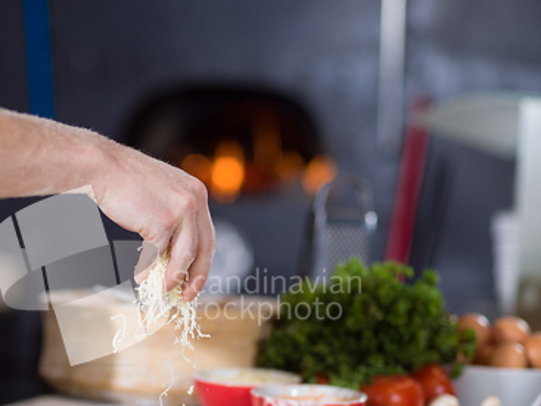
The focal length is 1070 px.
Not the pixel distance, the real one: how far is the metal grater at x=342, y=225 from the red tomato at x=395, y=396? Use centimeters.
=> My estimate is 46.2 cm.
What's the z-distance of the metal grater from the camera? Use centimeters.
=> The camera is 153.1 cm from the metal grater.
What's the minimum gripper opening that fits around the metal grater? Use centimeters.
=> Maybe 8.9 cm.
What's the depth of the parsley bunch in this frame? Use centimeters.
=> I'd say 114.4 cm.
